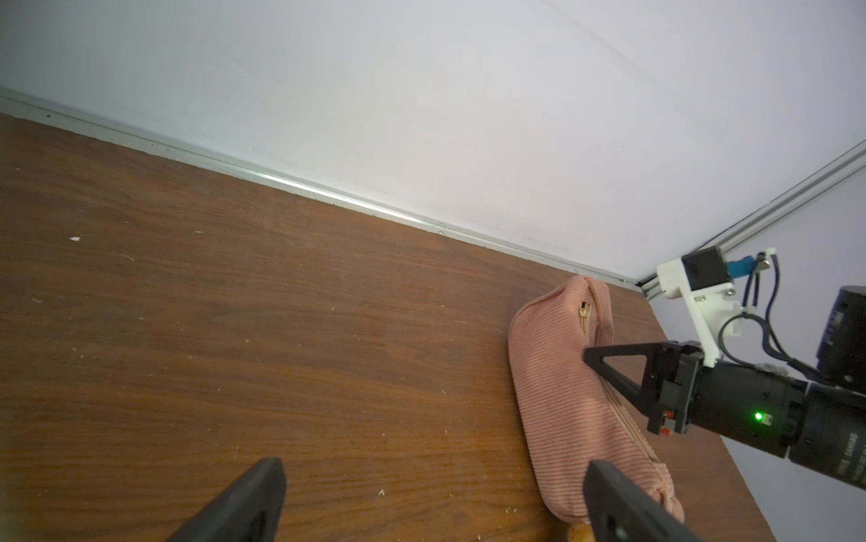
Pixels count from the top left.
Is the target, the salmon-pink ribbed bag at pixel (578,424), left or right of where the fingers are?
With respect to the fingers, the salmon-pink ribbed bag is located on the right.
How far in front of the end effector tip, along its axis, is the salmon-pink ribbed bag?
The salmon-pink ribbed bag lies ahead of the gripper tips, along the gripper axis, by 16.2 cm.
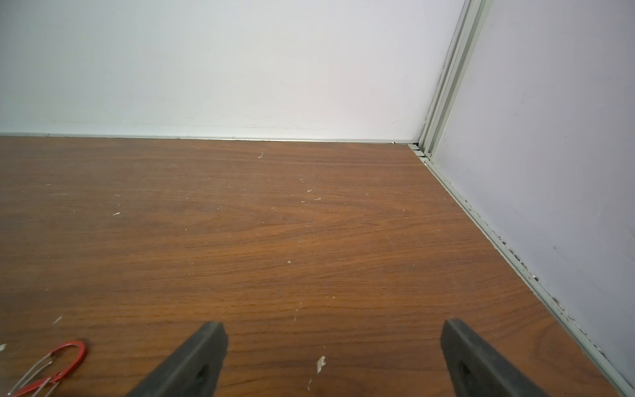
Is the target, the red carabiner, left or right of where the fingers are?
With respect to the fingers, the red carabiner is located on the left.
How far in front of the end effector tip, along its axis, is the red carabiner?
The red carabiner lies ahead of the gripper tips, along the gripper axis, by 2.7 cm.
